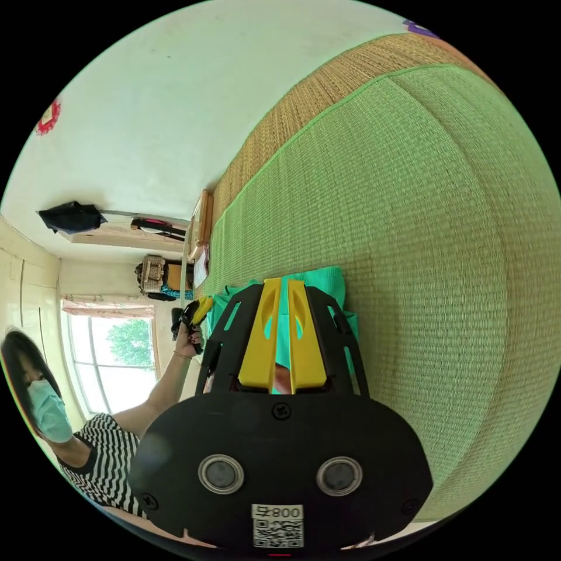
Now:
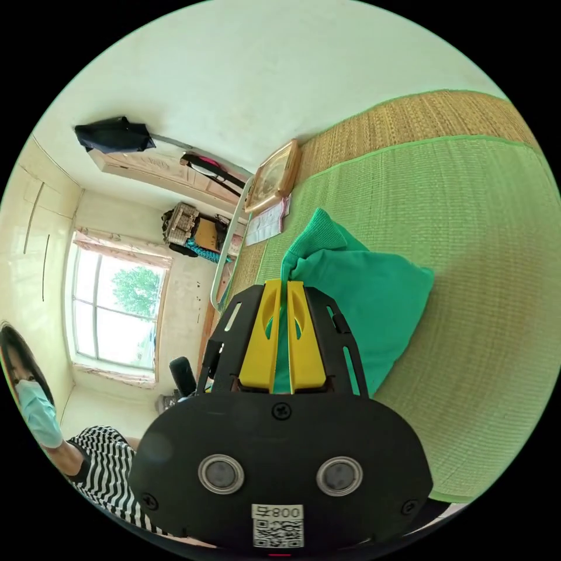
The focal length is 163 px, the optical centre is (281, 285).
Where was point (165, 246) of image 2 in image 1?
[144, 297]
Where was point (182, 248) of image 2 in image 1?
[159, 295]
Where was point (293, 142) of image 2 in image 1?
[204, 192]
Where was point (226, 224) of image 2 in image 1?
[192, 264]
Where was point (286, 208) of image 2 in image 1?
[207, 254]
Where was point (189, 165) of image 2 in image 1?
[139, 228]
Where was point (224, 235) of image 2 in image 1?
[192, 274]
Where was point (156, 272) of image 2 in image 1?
[146, 322]
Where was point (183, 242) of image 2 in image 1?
[159, 290]
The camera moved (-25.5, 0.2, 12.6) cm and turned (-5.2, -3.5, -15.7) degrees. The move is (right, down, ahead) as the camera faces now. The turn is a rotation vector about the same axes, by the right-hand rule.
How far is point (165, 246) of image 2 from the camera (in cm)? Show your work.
In image 1: (144, 297)
Lens distortion: too large to triangulate
Depth: about 210.3 cm
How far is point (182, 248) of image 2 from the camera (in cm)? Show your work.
In image 1: (159, 295)
Lens distortion: too large to triangulate
Depth: about 207.2 cm
